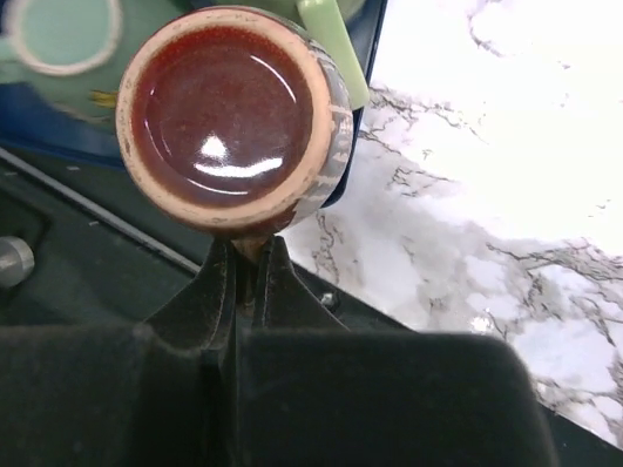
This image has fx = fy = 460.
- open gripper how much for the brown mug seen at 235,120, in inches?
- Somewhere near 2.0 inches.
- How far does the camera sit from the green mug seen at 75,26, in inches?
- 7.5 inches.
